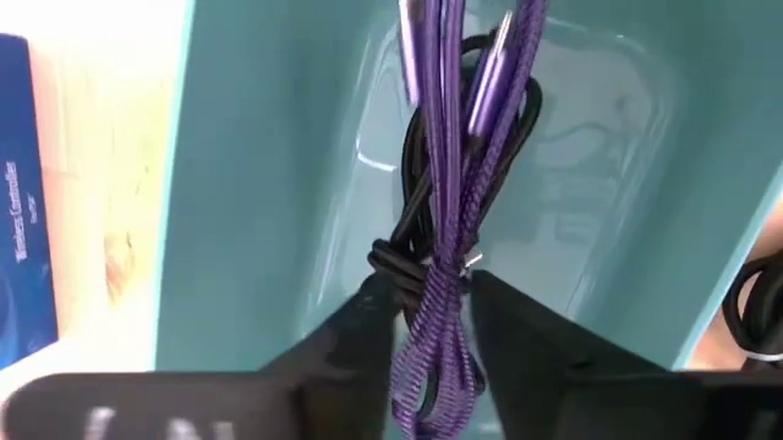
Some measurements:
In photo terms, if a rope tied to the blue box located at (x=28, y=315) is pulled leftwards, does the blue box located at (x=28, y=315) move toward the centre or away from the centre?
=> away from the centre
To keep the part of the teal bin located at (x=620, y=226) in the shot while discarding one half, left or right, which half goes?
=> left
